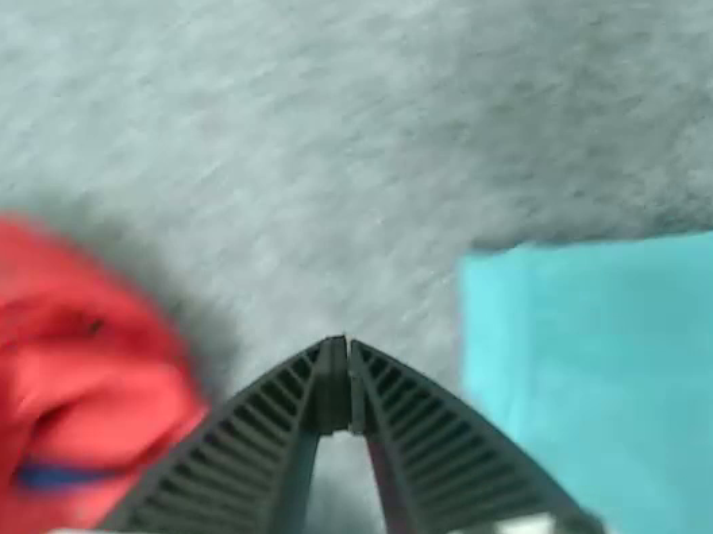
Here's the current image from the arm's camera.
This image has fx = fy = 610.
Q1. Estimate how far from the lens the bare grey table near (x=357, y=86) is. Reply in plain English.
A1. It's roughly 25.0 cm from the lens.

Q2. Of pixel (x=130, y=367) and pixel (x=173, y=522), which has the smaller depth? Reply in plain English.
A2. Pixel (x=173, y=522), I think.

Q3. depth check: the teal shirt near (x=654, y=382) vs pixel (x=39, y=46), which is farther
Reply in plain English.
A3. Pixel (x=39, y=46), by depth.

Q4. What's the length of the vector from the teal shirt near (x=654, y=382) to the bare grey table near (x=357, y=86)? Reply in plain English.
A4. Around 16.6 cm, point to point.

